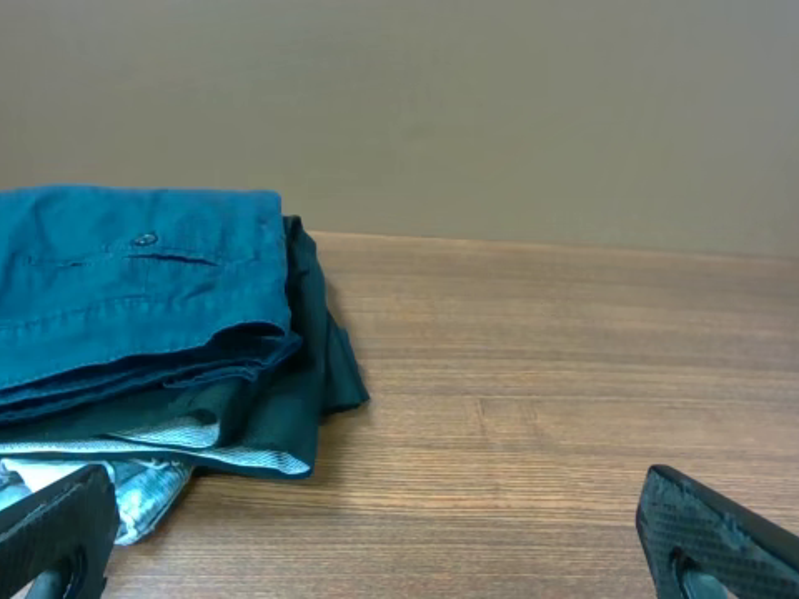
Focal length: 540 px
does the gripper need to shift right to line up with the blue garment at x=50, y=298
no

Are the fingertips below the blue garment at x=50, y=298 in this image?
yes

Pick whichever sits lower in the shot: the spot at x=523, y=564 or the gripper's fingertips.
the spot at x=523, y=564

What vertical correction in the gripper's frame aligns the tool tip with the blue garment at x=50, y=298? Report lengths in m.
down: 0.058 m

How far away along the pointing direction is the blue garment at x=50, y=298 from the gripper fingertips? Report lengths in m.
around 0.198 m

